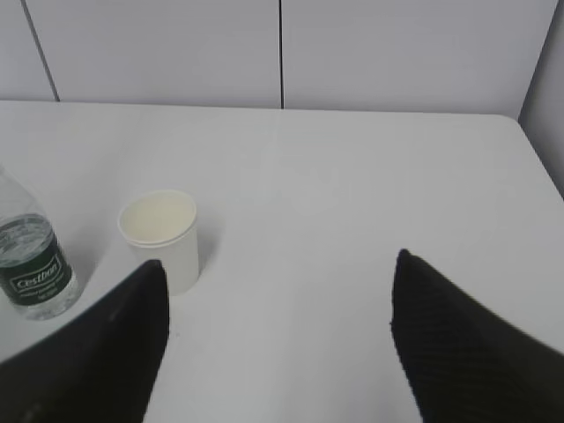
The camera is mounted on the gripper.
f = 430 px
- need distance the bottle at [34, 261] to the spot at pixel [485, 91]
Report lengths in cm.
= 67.4
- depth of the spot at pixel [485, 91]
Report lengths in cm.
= 70.8
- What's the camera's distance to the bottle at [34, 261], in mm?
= 386
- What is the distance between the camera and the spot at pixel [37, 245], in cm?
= 38.6
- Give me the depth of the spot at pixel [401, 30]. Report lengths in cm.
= 65.9
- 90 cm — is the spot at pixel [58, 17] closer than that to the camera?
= Yes
